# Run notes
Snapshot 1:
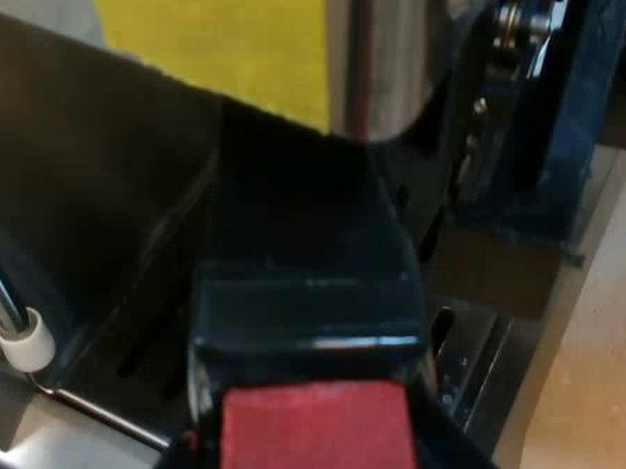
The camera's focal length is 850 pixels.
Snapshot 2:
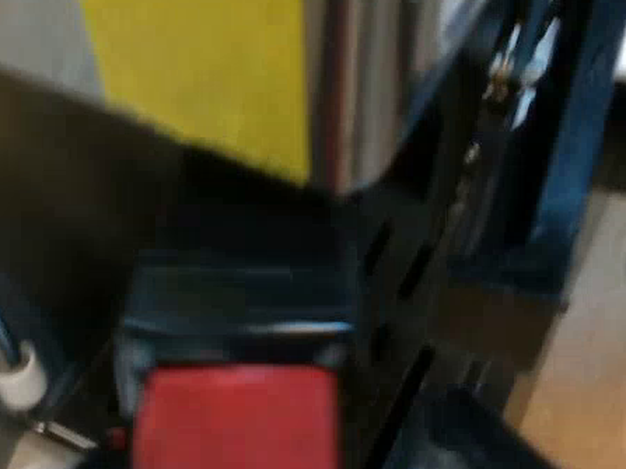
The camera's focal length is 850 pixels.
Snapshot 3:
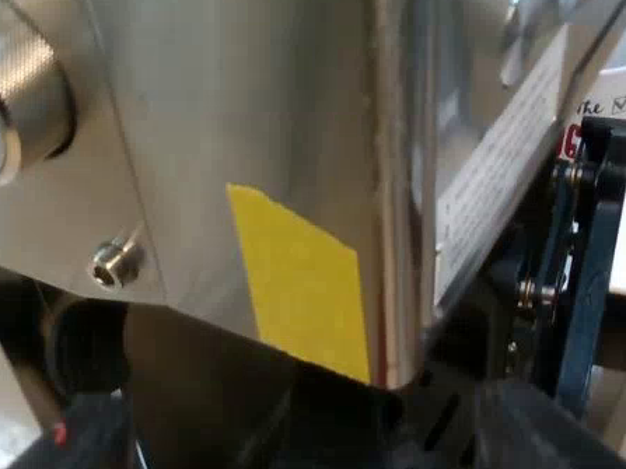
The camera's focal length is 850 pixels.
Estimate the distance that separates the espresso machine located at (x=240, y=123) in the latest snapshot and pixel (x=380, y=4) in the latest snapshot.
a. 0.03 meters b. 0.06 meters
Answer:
a
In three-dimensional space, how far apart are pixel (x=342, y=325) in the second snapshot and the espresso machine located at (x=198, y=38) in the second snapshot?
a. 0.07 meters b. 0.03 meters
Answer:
b
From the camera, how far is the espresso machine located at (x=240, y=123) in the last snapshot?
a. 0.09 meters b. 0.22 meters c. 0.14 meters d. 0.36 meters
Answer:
c
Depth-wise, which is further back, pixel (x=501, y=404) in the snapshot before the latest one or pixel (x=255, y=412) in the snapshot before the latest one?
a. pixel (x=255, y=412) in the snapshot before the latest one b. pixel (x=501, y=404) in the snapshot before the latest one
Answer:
b
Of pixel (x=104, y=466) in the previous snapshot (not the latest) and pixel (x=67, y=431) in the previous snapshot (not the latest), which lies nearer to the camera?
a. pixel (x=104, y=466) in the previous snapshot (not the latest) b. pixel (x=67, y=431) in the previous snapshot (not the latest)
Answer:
a
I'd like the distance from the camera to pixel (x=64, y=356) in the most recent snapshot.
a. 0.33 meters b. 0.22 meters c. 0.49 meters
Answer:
b
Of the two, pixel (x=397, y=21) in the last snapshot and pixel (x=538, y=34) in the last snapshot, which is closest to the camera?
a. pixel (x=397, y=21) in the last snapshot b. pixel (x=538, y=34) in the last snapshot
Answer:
a
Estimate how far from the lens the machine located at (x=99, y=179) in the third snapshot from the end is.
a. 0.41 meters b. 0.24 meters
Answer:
b
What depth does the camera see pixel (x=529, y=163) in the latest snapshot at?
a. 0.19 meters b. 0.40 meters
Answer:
a
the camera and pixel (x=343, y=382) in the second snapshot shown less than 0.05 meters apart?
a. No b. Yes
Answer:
a
